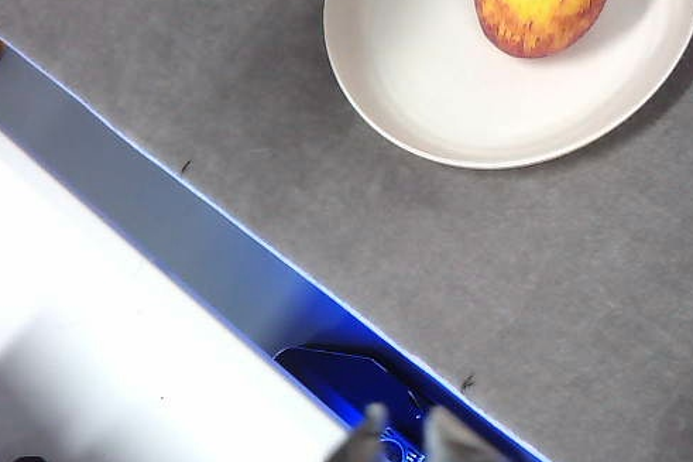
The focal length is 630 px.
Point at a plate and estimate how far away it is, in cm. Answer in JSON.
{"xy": [417, 67], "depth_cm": 36.6}
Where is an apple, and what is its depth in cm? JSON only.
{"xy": [535, 10], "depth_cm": 29.7}
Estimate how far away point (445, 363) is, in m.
0.331
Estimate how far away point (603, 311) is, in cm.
31.8
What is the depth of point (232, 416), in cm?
35.3
